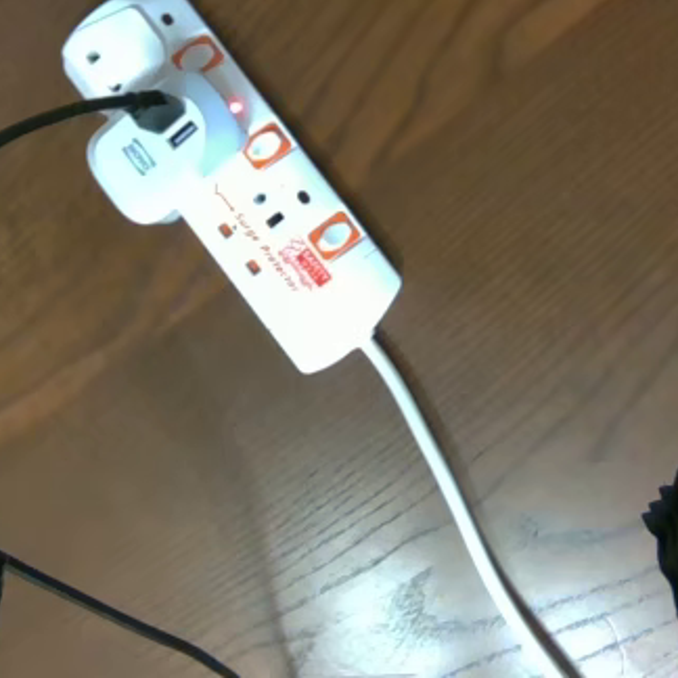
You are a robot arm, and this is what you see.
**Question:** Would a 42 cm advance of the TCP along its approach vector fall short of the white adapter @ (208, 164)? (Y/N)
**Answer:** N.

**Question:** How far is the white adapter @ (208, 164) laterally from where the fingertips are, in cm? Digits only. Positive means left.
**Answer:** 4.1

